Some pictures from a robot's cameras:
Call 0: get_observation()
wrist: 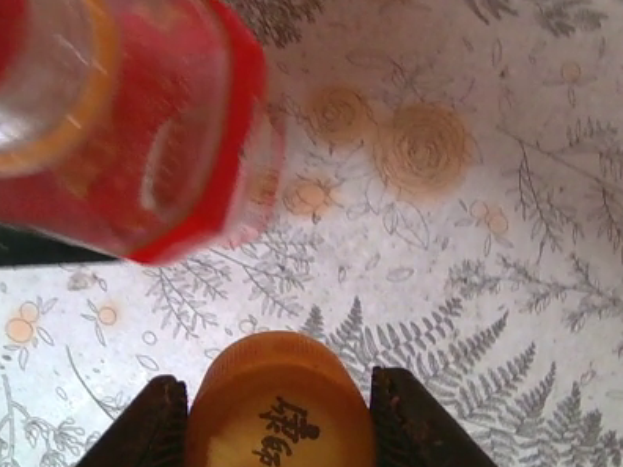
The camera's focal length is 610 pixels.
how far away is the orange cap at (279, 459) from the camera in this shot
9.0 cm
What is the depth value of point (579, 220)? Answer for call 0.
28.6 cm
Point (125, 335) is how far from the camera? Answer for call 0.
28.0 cm
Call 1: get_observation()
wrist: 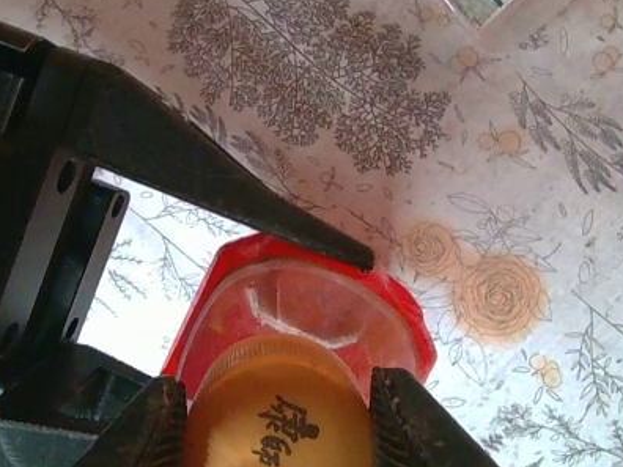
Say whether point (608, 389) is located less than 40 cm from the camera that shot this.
yes
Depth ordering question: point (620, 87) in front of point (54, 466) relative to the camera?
no
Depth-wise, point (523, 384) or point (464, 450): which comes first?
point (464, 450)
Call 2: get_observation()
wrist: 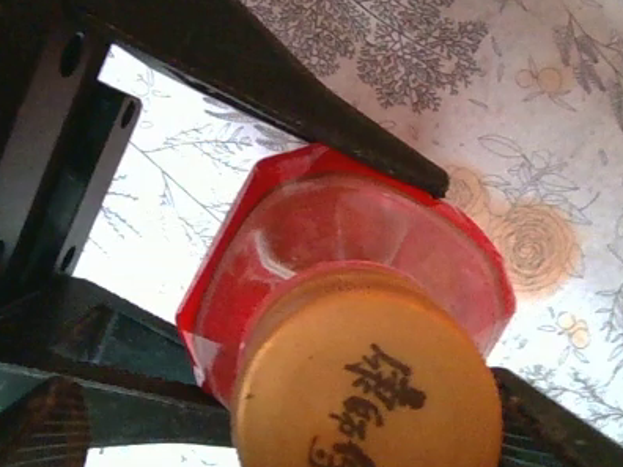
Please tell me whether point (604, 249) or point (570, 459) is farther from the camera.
point (604, 249)
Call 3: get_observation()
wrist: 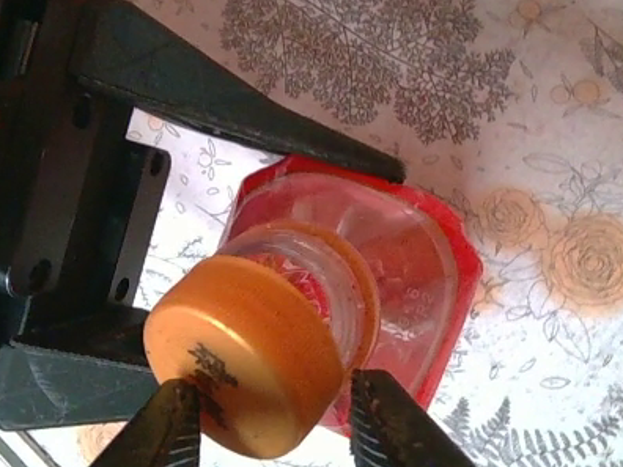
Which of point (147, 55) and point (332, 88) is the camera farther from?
point (332, 88)
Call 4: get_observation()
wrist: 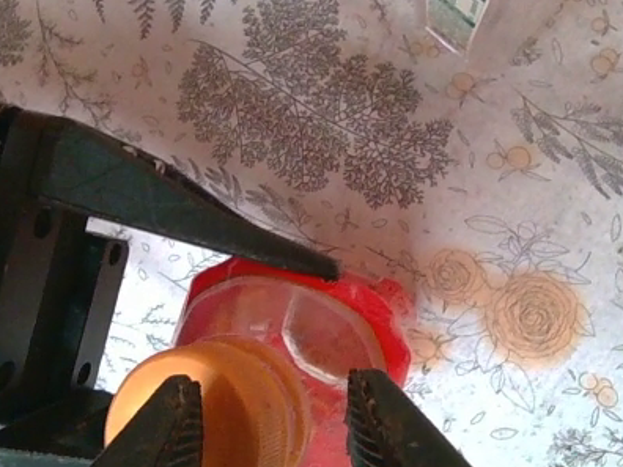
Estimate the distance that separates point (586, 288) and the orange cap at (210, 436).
25.2 cm
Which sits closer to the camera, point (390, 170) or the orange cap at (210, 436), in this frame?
the orange cap at (210, 436)
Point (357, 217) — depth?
32.2 cm
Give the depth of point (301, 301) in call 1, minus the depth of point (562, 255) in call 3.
-14.8 cm
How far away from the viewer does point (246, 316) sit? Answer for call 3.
8.5 cm
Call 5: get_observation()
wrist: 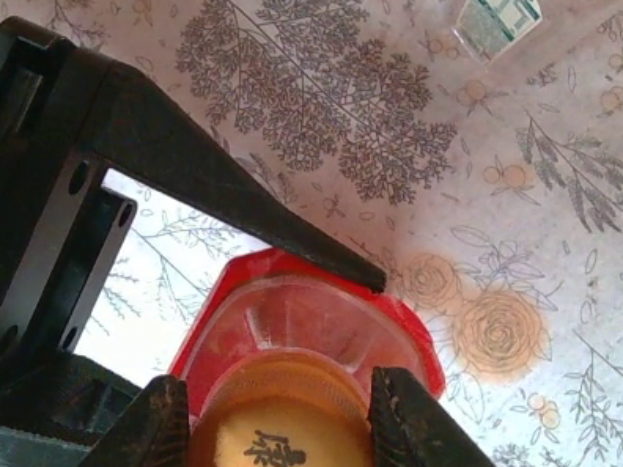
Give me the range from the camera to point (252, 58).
31.6 cm
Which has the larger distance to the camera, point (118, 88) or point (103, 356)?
point (103, 356)
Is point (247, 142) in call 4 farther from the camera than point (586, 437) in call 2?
yes
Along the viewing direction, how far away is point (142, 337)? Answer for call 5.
31.5 cm
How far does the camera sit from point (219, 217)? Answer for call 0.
11.9 cm
